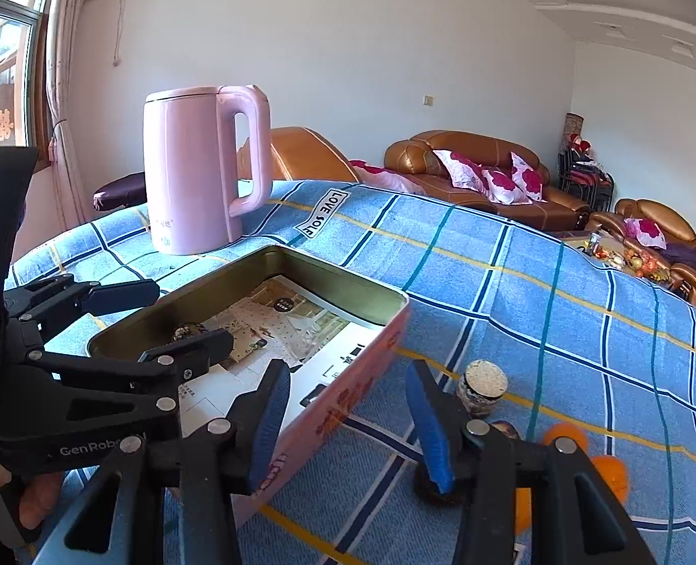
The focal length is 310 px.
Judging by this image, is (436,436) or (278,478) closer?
(436,436)

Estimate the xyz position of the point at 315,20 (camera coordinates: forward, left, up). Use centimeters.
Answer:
(167.5, 23.5, 194.2)

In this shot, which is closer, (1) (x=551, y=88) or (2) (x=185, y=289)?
(2) (x=185, y=289)

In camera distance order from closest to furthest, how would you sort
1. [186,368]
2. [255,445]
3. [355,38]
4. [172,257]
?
[255,445] < [186,368] < [172,257] < [355,38]

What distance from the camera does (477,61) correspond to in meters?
2.261

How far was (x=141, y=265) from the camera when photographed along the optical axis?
0.331m

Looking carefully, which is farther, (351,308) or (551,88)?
(551,88)

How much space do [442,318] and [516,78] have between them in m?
3.639

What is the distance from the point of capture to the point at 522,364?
0.760 feet

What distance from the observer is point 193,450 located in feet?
0.205

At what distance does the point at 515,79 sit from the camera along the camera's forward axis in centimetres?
249.1

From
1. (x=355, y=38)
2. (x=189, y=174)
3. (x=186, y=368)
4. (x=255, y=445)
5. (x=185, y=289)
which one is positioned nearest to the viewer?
(x=255, y=445)

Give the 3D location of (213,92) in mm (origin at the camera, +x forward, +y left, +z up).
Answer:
(291, 159, 226)

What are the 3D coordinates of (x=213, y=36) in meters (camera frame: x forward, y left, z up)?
(1.473, 0.919, 1.704)

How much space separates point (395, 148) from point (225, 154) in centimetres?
230.6

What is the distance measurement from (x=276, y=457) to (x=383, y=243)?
0.964 ft

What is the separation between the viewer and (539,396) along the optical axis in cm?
20.1

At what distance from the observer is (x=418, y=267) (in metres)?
0.345

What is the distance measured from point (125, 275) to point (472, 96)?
3.180 meters

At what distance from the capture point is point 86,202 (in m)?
1.448

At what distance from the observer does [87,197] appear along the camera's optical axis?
1463 mm

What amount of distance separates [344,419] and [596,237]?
1791 mm

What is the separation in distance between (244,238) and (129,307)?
0.260 m
